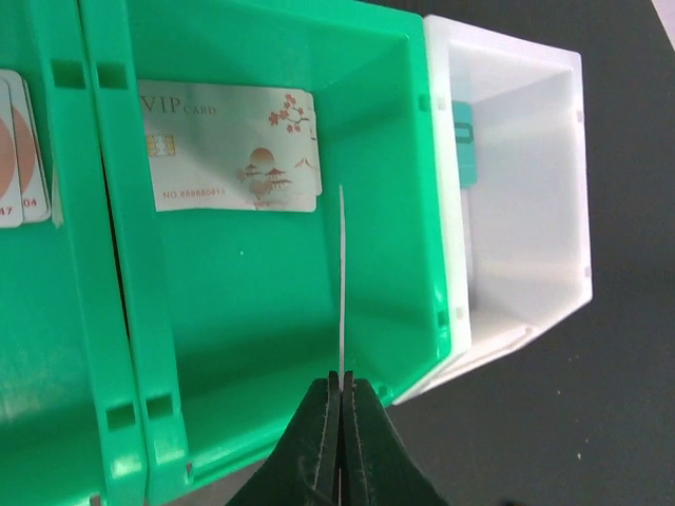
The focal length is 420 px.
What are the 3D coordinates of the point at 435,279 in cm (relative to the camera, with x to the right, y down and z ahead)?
(3.9, 1.0, 17.0)

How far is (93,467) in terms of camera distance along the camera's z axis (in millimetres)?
143

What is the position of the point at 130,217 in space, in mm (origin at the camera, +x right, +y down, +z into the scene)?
(-54, -10, 107)

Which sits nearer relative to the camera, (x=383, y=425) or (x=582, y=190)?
(x=383, y=425)

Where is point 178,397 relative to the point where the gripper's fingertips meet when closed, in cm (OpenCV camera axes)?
(-4.5, 0.7, 2.0)

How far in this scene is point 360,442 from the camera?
0.213 ft

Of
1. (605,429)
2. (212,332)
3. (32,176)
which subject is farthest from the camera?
(605,429)

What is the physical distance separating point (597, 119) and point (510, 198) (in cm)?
20.8

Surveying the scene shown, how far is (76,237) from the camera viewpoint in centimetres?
10.2

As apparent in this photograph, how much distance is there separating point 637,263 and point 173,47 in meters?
0.497

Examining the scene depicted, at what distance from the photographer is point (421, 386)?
0.641ft

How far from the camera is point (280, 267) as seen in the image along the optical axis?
0.214m

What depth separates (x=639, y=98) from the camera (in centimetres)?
44.0

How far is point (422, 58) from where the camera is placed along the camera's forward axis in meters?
0.162

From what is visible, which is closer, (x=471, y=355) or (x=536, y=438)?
(x=471, y=355)

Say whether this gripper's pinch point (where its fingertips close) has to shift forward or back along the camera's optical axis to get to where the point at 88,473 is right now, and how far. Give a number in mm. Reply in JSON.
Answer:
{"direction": "forward", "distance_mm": 45}

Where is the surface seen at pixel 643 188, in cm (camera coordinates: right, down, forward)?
(33.7, -7.5, 45.2)

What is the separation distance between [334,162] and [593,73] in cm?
32.4

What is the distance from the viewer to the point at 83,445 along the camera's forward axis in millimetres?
157

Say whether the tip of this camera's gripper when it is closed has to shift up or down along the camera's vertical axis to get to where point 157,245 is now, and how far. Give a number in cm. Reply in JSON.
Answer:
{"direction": "up", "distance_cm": 3.6}

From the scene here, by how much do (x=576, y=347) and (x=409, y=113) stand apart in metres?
0.323

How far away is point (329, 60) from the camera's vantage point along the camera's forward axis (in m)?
0.173

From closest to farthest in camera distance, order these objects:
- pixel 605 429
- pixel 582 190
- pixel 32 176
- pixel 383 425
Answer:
pixel 383 425
pixel 32 176
pixel 582 190
pixel 605 429

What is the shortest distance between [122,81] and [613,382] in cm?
49.8

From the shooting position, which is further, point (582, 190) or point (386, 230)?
point (582, 190)

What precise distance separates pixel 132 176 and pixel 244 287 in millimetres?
104

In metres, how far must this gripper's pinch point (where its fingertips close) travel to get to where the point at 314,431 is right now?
0.028
